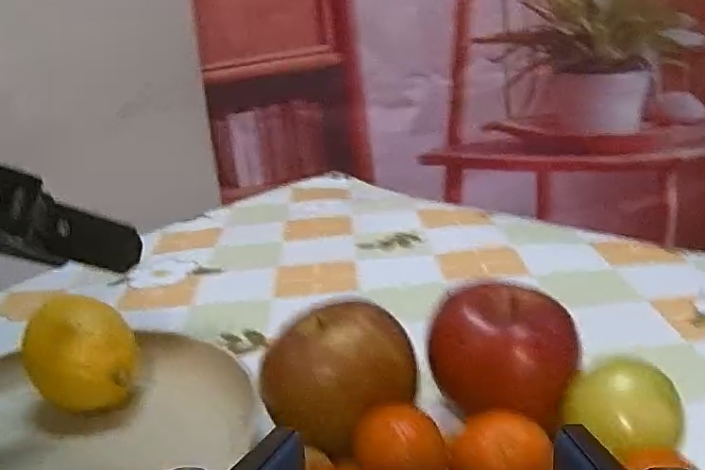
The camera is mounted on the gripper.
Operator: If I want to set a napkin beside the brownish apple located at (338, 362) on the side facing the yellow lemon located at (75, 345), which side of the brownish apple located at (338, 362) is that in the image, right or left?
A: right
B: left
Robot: B
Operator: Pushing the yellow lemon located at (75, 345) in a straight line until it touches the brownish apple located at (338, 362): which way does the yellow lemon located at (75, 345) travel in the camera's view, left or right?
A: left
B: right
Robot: B
